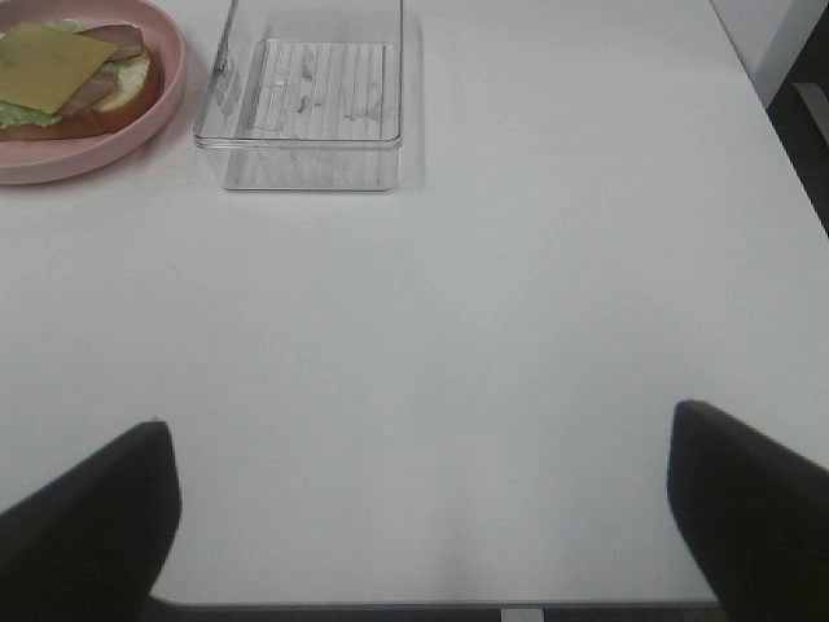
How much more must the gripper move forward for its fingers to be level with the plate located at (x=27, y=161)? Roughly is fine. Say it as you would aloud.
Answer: thirty-six centimetres
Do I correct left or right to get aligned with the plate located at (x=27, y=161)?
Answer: left
